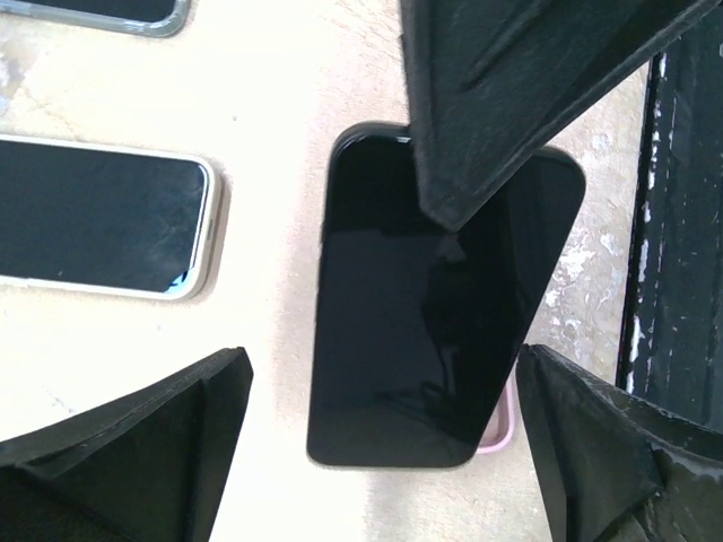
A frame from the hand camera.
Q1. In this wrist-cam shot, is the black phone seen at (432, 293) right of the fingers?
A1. yep

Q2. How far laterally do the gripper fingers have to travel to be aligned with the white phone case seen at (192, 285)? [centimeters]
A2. left by 10.0 centimeters

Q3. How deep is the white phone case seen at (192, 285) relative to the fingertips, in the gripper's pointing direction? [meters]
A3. about 0.076 meters

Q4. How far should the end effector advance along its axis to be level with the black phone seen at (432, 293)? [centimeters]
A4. about 1.1 centimeters

